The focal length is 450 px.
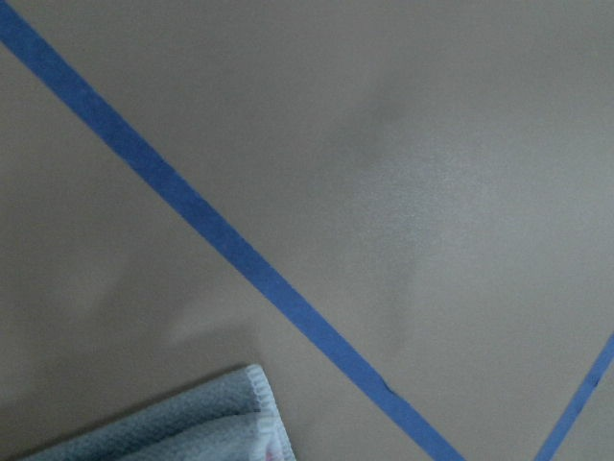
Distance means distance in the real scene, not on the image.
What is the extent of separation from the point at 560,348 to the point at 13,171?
0.23 metres

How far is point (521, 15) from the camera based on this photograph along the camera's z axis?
0.19 m

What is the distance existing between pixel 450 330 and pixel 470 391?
0.095ft

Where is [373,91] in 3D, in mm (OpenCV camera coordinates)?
(26, -55, 174)

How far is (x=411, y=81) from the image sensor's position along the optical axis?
17.9 cm

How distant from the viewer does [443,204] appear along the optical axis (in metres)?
0.19

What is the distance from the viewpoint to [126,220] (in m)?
0.15

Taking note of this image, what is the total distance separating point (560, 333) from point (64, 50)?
0.761 feet

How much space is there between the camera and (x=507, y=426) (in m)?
0.20

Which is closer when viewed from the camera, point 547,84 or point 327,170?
point 327,170

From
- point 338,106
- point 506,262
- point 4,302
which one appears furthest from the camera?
point 506,262

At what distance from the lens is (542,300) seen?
204 millimetres

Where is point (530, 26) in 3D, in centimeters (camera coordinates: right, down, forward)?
(9.8, -9.1, 19.6)

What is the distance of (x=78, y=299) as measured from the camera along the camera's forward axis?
146mm

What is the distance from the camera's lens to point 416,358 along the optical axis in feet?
0.60

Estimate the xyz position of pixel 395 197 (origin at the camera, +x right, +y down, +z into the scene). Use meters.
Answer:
(0.036, -0.014, 0.180)

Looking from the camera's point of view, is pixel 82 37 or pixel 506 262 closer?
pixel 82 37

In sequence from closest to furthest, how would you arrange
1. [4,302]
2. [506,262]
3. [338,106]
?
1. [4,302]
2. [338,106]
3. [506,262]

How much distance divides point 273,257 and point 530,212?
120 mm

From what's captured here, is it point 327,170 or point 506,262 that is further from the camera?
point 506,262

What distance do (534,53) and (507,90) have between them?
0.90 inches

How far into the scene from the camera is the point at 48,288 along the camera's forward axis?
0.468ft
